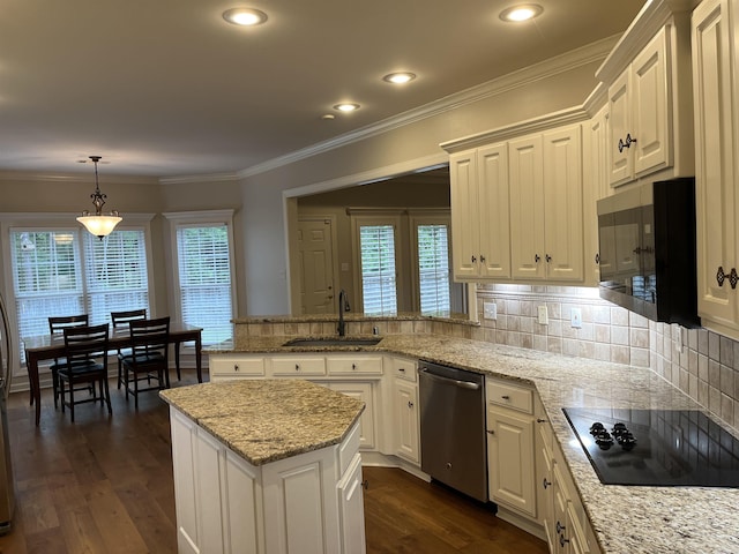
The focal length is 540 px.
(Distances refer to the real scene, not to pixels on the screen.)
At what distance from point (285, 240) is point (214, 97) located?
2781mm

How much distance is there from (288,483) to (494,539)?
160cm

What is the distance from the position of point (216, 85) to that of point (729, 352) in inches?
125

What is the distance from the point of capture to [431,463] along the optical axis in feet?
11.7

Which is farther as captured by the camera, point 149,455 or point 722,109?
point 149,455

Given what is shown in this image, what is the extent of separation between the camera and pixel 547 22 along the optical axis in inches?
107

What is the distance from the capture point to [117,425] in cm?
523

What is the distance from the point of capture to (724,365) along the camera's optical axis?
6.61 ft

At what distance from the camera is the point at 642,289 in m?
1.82

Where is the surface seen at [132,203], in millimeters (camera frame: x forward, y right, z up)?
(7504, -3292, 1017)

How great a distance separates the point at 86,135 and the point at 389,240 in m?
4.36

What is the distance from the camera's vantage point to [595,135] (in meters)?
2.67

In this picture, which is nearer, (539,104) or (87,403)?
(539,104)

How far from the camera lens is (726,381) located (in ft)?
6.56

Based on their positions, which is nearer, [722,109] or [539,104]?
[722,109]

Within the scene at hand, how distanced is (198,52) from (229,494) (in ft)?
7.41

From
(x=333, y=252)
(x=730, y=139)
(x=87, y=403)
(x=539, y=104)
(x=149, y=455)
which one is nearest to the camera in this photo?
(x=730, y=139)

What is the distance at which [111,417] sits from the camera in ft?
18.0

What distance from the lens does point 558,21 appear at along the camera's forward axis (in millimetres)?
2719

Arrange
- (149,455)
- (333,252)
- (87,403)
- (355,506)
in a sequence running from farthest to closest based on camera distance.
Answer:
(333,252)
(87,403)
(149,455)
(355,506)

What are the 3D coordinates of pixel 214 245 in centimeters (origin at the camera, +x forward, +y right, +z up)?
(766, -220, 45)

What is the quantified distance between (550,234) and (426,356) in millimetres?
1109

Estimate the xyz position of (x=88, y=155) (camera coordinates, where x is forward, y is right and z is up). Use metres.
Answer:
(5.73, -2.98, 1.29)
